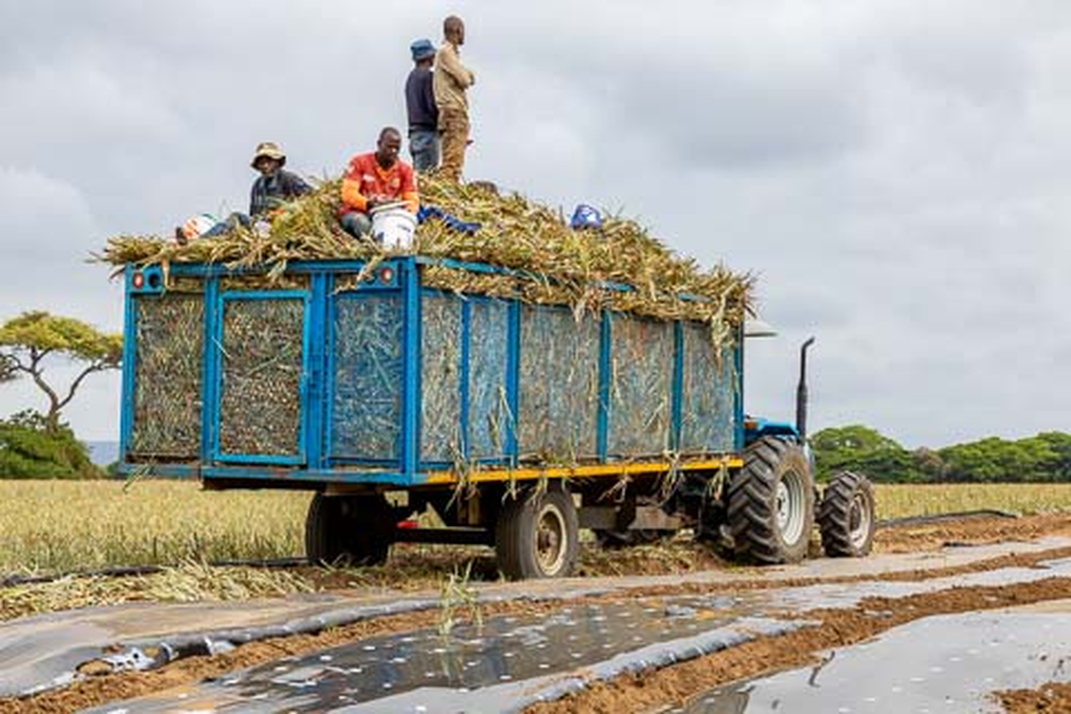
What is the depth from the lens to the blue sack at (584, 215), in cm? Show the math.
Opposite edges: (570, 219), (603, 219)
True size across the line of sight ≈ 26.3 cm
Size in pixels = 603 − 570 = 33 px
Focal length ≈ 1500 px
Distance = focal length × true size / size in pixels = 1500 × 26.3 / 33 = 1195.5 cm
